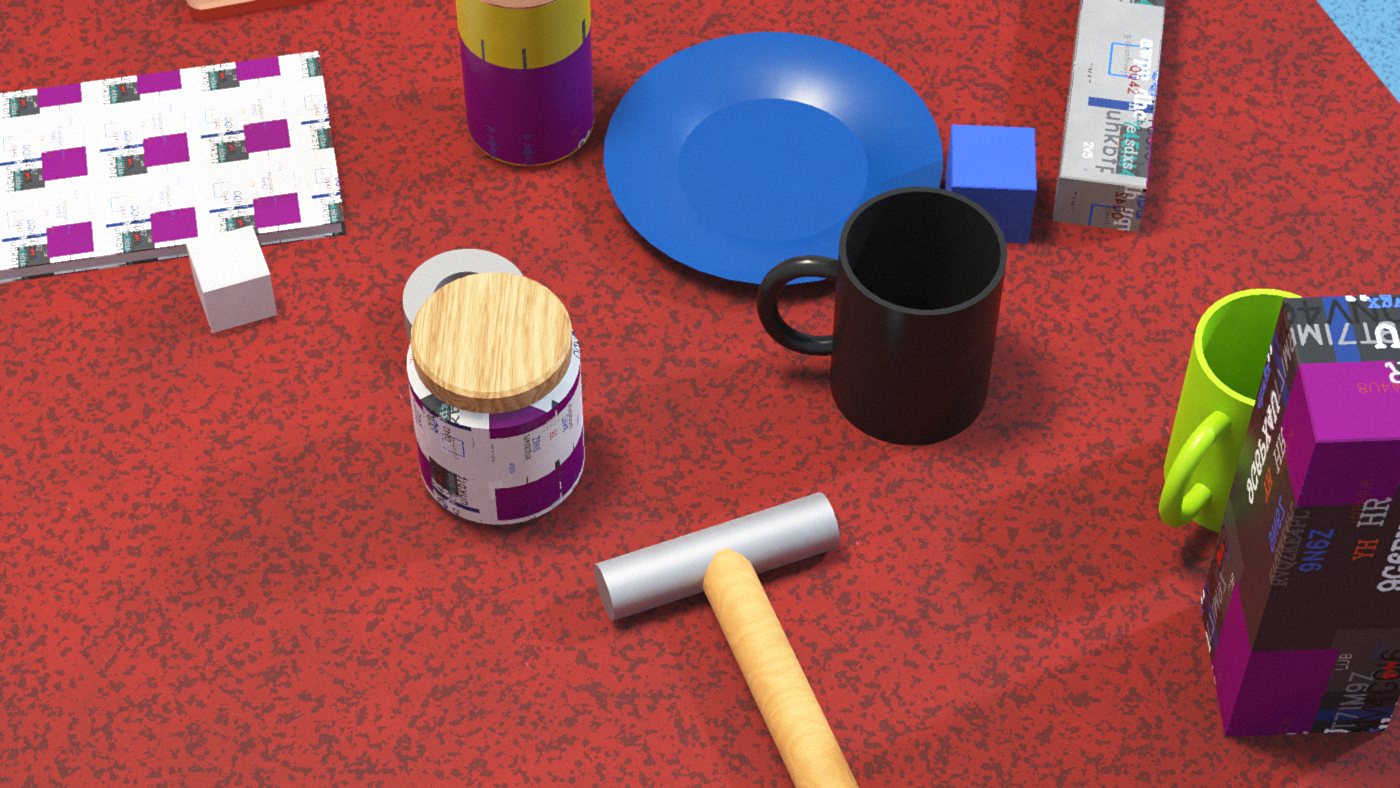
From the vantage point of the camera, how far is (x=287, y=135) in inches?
55.79

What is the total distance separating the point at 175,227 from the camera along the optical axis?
137.9 cm

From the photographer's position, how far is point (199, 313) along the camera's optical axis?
1.359m

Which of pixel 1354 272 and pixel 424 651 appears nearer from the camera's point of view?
pixel 424 651

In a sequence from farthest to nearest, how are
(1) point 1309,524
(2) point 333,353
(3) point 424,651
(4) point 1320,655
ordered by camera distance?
1. (2) point 333,353
2. (3) point 424,651
3. (4) point 1320,655
4. (1) point 1309,524

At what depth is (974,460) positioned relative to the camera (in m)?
1.308

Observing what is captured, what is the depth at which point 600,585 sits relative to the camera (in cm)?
124.9

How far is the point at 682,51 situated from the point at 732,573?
0.335 m

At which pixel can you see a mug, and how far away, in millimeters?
(896, 347), 1256 millimeters

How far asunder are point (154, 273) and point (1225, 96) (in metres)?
0.562

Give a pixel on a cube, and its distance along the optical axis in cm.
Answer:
(996, 174), 136.2 cm

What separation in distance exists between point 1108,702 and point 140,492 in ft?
1.503

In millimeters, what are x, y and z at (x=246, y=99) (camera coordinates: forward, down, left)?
(1432, -153, 235)

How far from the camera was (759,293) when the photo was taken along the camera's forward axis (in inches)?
50.73

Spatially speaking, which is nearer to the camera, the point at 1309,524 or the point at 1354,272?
the point at 1309,524

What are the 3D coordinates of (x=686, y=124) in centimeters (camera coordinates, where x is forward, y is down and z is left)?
(142.9, -14.0, 0.7)

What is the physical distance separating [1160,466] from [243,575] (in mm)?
432

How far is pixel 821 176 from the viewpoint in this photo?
1.410m

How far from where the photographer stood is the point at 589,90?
55.21 inches
